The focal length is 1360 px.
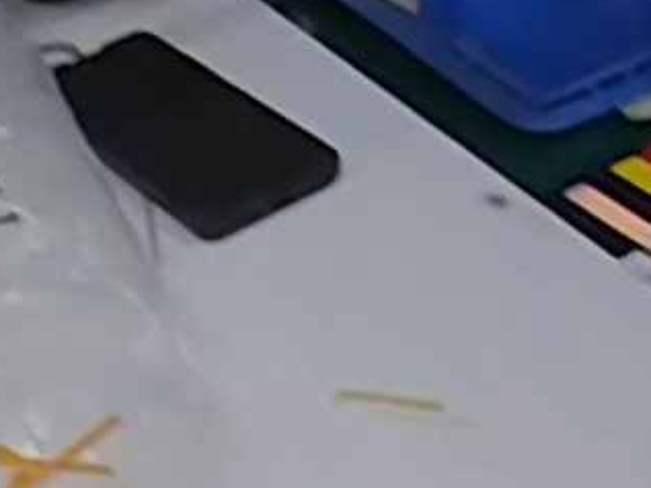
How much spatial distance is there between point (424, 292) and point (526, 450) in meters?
0.090

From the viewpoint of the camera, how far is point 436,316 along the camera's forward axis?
54.0cm

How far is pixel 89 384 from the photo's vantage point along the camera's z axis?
46.7 cm

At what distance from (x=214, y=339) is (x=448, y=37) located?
29.3 centimetres

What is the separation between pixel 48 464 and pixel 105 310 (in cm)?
7.5

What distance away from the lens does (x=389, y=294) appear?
554mm

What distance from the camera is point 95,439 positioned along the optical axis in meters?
0.444

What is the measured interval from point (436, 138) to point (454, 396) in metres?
0.175

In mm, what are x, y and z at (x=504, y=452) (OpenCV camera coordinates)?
(62, 73, 487)

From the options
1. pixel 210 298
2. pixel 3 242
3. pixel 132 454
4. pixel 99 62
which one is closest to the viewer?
pixel 132 454

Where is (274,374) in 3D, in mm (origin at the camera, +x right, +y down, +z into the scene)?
(-19, 49, 509)

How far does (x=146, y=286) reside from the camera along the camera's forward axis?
1.721 ft

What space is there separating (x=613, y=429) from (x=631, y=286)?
0.074 meters

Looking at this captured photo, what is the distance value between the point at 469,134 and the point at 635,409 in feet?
0.637

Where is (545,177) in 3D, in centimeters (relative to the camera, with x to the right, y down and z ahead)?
(10.1, -3.1, 64.7)

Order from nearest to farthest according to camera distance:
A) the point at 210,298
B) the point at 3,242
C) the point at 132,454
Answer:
1. the point at 132,454
2. the point at 3,242
3. the point at 210,298

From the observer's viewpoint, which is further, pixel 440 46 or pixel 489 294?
pixel 440 46

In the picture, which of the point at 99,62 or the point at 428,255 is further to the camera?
the point at 99,62

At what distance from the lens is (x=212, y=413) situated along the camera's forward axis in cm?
48.0

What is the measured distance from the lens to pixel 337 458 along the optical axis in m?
0.475

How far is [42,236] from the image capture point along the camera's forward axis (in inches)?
19.80

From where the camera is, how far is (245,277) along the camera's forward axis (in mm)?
561

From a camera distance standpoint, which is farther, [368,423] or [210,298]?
[210,298]
